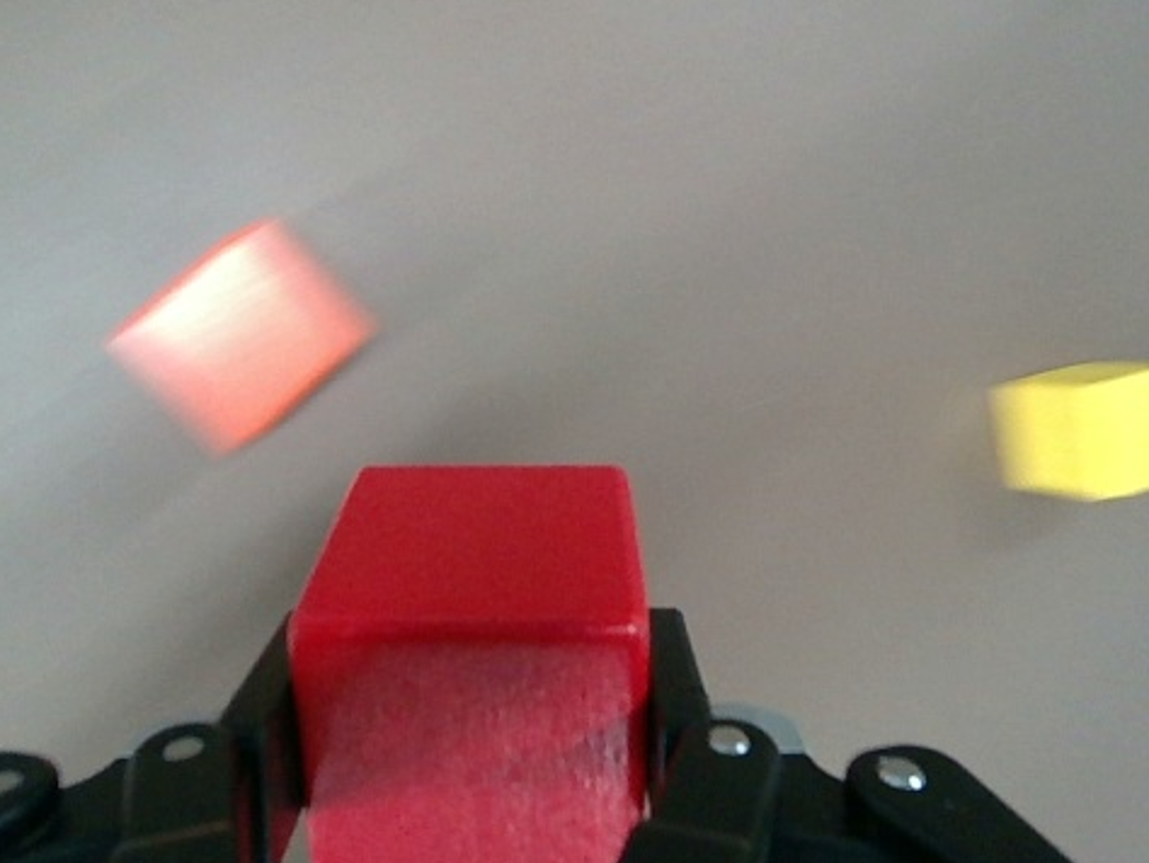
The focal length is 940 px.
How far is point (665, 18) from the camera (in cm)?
39.4
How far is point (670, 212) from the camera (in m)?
0.390
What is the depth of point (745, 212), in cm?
40.2
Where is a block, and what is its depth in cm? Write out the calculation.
Position in the image: (469, 626)
Edges: (292, 671), (648, 671)
Apparent span = 648 - 292 = 356 px
True span ≈ 4.9 cm
Distance from the camera = focal length × true span / apparent span = 940 × 4.9 / 356 = 12.9 cm
